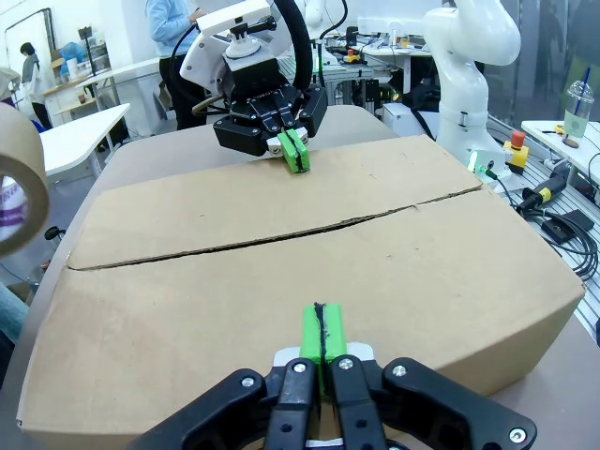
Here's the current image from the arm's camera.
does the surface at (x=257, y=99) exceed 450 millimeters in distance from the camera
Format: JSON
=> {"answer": false}
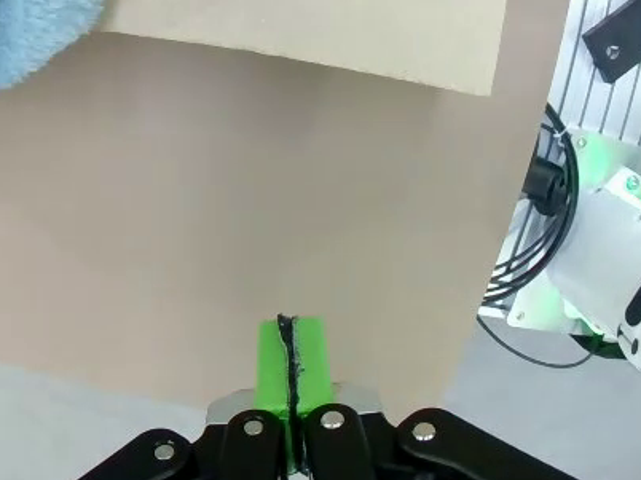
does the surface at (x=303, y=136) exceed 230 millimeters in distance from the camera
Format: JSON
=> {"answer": true}
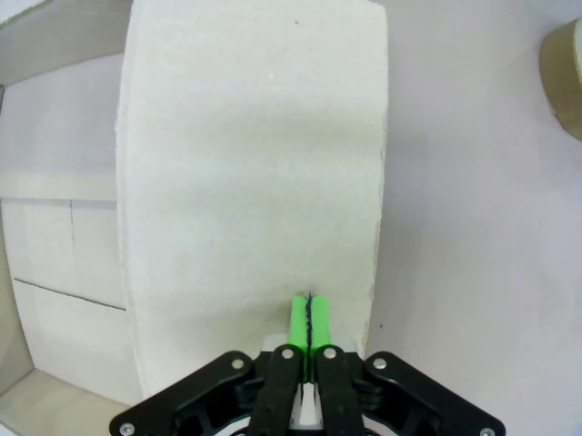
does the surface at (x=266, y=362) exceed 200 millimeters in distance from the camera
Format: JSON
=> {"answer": false}
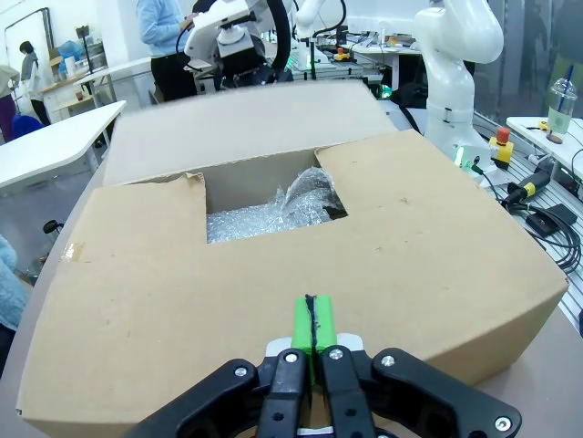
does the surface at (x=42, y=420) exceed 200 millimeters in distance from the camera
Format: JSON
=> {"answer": false}
